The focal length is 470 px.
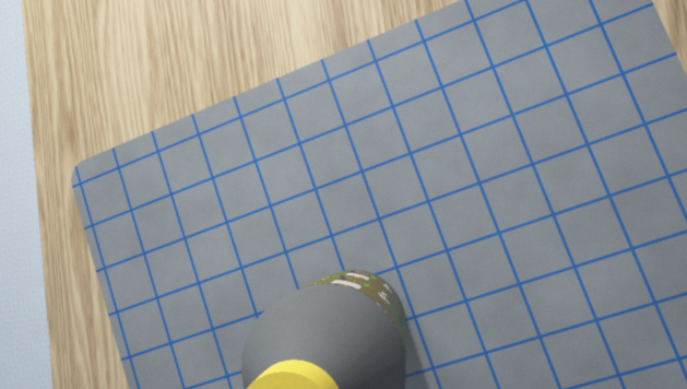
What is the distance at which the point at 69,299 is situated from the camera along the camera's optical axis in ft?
1.101

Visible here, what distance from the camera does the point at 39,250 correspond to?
1229mm

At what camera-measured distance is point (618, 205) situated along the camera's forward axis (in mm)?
296

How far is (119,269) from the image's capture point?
332 mm

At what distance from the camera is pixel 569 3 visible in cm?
31.2

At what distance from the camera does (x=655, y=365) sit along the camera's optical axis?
284 millimetres

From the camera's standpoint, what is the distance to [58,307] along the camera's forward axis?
0.336 metres

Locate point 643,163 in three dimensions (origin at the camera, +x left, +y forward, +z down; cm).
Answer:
(-17.9, 29.6, -1.8)

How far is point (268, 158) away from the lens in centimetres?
32.6

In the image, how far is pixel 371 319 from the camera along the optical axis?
6.94 inches
